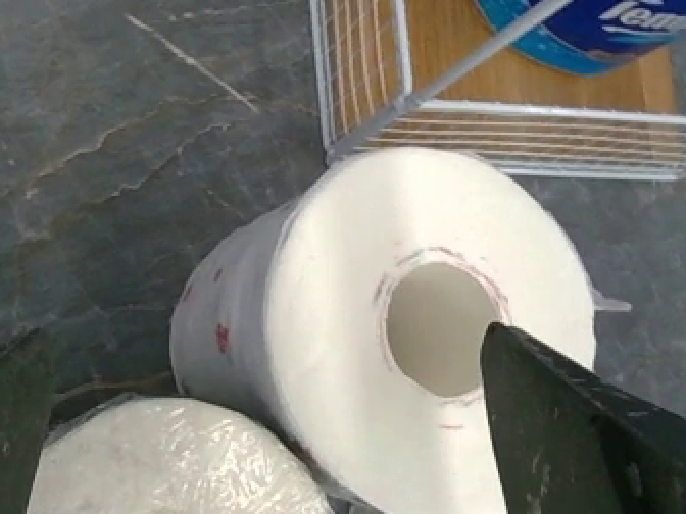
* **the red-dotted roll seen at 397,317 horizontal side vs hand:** right
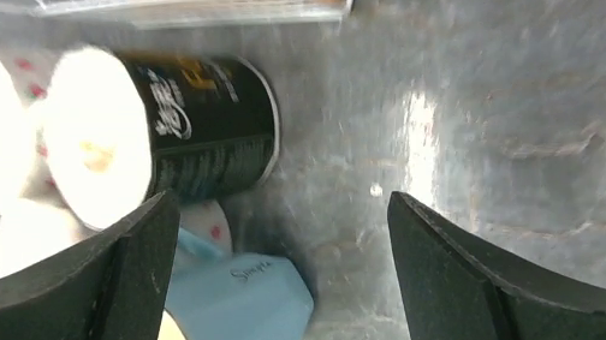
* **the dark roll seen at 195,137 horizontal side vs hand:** left
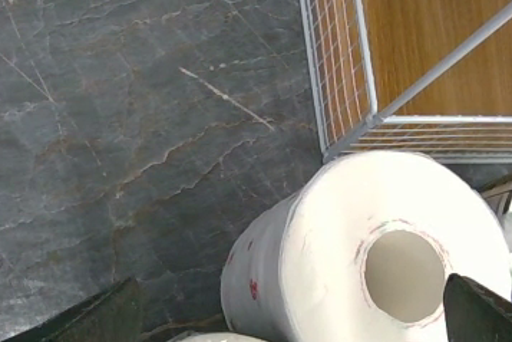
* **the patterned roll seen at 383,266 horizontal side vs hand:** right
